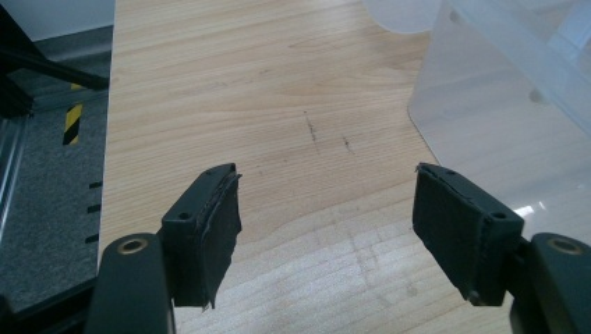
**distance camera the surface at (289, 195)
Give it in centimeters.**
Approximately 19.5 cm

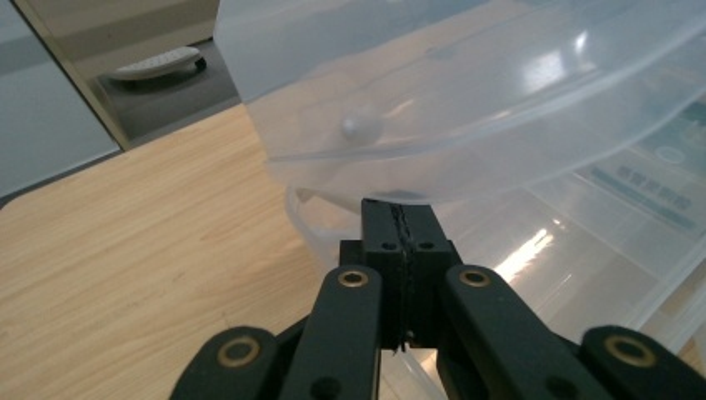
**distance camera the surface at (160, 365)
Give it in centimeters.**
Approximately 25.3 cm

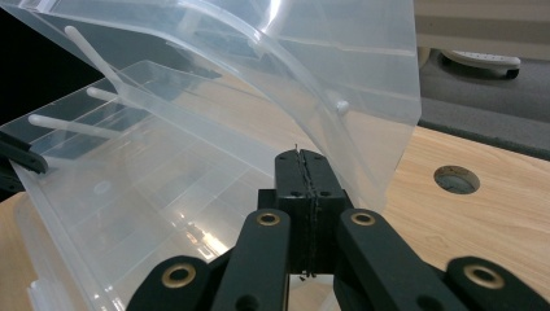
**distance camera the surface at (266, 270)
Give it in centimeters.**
Approximately 5.4 cm

